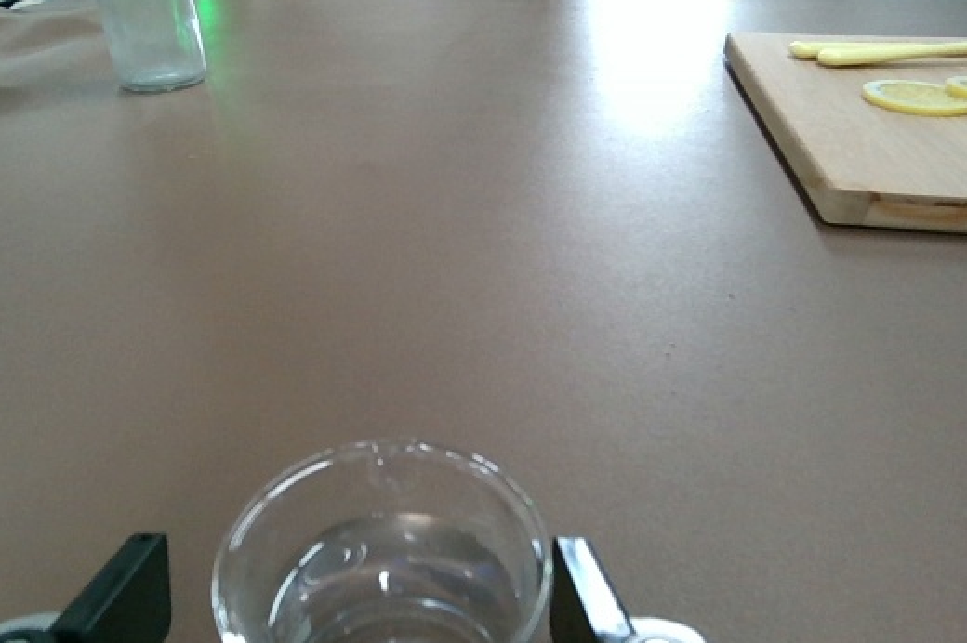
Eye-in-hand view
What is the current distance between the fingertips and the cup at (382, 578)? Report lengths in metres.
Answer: 0.014 m
